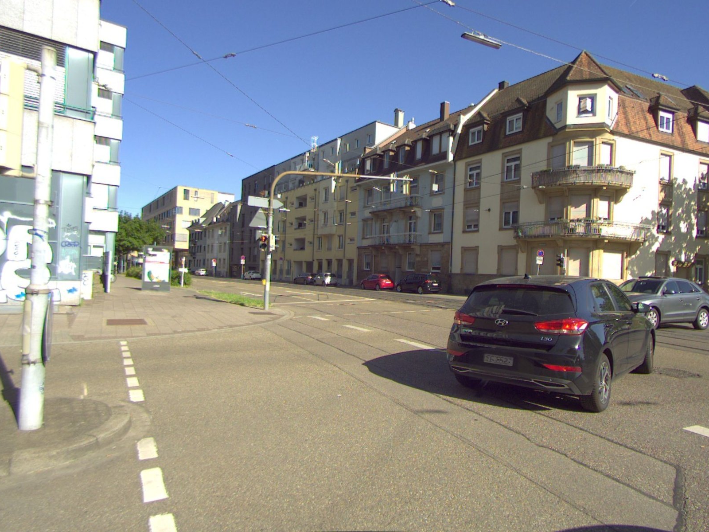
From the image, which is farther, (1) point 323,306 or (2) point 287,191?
(2) point 287,191

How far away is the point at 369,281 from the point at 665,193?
24.1 meters

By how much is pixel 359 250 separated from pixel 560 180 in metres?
24.3

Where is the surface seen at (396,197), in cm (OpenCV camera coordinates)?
(420, -658, 4341)

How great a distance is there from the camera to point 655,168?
31.2 metres

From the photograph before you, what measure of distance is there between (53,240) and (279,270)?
52387mm

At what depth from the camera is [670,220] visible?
1243 inches

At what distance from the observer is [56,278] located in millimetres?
13577

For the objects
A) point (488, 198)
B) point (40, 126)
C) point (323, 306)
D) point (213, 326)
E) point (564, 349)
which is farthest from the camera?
point (488, 198)

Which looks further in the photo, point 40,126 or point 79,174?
point 79,174

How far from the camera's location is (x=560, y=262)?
26740mm

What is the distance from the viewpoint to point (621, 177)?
91.8ft

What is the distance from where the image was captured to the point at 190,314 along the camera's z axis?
13.3m

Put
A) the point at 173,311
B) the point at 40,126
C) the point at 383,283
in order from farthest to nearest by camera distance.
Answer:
1. the point at 383,283
2. the point at 173,311
3. the point at 40,126

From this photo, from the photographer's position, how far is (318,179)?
55160mm

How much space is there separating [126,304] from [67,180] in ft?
13.6

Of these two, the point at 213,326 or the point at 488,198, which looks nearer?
the point at 213,326

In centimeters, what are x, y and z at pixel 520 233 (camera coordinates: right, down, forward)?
(1168, -218, 3041)

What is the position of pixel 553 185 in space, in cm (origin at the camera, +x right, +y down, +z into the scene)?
(1356, -527, 2948)

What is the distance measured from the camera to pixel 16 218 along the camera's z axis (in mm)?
12970

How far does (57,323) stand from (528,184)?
29377mm

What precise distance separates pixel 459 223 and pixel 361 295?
51.2 ft

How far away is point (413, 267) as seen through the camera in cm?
4108
